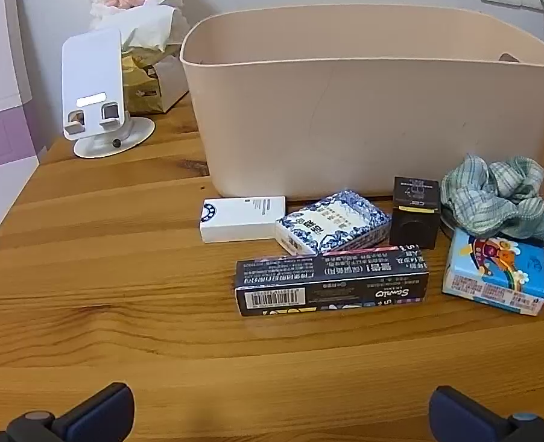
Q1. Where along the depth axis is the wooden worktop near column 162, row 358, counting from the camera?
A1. Around 9.8 inches

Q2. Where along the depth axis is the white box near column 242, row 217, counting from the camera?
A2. Around 12.7 inches

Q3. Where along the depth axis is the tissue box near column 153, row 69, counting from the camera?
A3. Around 19.9 inches

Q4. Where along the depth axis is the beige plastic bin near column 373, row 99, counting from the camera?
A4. Around 11.2 inches

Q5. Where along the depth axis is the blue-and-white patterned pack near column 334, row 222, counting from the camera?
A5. Around 11.6 inches

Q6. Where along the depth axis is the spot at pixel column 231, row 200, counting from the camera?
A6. Around 13.4 inches

